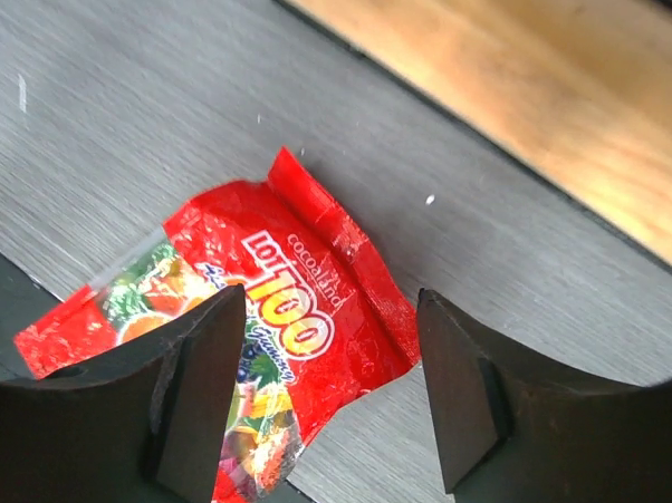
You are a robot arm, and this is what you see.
Which sits further from the lens, the spot at pixel <168, 132> or the spot at pixel <56, 340>?
the spot at pixel <168, 132>
Which sits further from the lens, the spot at pixel <648, 441> or the spot at pixel <32, 108>?
the spot at pixel <32, 108>
Which sits further from the lens, the spot at pixel <592, 208> or the spot at pixel <142, 435>?
the spot at pixel <592, 208>
Is the spot at pixel <526, 332> in excess of 100 mm from the lens?
yes
